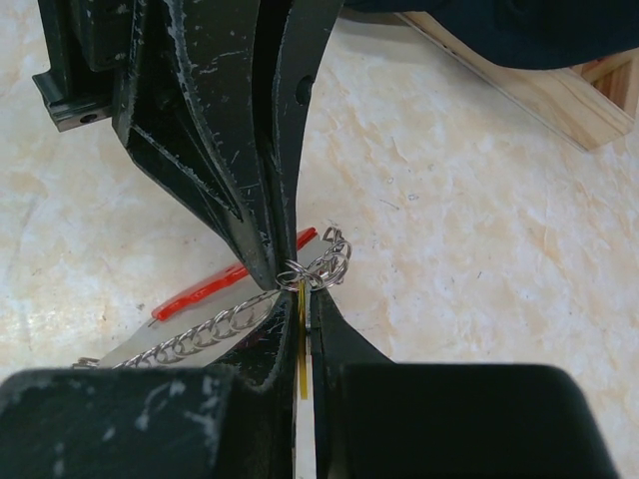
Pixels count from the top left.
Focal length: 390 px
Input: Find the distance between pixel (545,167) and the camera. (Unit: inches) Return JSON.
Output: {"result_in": 16.0}
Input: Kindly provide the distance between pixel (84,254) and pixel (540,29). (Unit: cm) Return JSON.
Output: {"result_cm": 38.5}
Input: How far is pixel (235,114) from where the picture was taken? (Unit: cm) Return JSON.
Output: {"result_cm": 10.5}
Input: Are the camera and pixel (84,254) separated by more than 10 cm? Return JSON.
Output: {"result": true}
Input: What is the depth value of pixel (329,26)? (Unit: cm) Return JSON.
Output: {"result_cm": 10.5}
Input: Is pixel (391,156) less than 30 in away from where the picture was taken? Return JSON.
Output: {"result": true}
